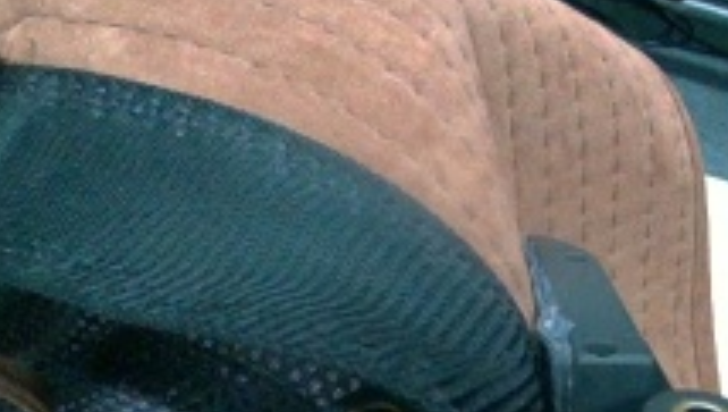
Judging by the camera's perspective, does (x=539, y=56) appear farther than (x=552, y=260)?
Yes

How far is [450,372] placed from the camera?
0.240ft

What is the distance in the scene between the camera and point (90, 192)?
8.5 centimetres

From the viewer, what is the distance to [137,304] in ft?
0.244

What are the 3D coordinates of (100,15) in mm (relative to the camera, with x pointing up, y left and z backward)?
(27, 37, -111)

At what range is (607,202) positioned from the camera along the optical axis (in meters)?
0.154

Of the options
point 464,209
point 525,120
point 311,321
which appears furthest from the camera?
point 525,120

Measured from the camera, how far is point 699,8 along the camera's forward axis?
1.983 metres

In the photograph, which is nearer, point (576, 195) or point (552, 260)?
point (552, 260)

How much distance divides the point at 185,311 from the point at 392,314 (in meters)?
0.021

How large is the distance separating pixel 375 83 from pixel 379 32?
0.014 m

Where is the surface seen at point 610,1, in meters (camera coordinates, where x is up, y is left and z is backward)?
(0.550, -0.672, -2.003)

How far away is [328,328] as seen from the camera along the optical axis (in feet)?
0.241

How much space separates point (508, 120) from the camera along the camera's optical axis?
147 millimetres

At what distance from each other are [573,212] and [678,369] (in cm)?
4.1

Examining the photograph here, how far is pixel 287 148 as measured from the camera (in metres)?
0.087

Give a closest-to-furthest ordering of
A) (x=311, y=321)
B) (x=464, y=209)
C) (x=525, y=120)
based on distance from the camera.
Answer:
(x=311, y=321) → (x=464, y=209) → (x=525, y=120)

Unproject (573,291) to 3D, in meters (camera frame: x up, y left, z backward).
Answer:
(-0.011, -0.027, -0.093)

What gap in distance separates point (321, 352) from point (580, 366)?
0.091 feet

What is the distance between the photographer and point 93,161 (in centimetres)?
8.8

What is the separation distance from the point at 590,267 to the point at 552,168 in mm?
51

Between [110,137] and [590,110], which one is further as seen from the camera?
[590,110]

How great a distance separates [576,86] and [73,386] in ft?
0.364
